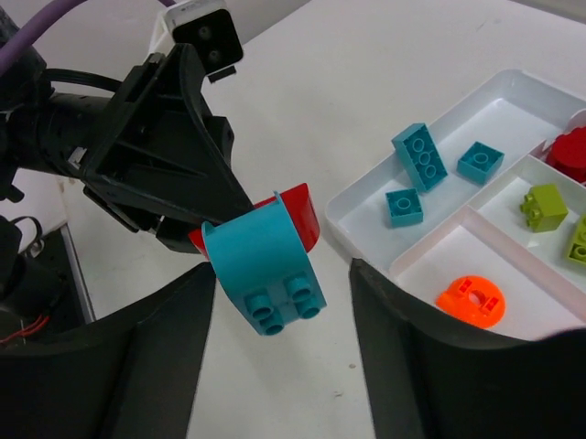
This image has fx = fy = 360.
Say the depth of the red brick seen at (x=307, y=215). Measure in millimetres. 175 mm.
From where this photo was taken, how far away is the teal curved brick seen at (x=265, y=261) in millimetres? 125 mm.
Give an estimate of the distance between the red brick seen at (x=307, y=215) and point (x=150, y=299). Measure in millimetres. 90 mm.
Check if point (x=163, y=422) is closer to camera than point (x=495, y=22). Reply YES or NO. YES.
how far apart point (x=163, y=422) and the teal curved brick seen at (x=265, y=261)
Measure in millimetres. 56 mm.
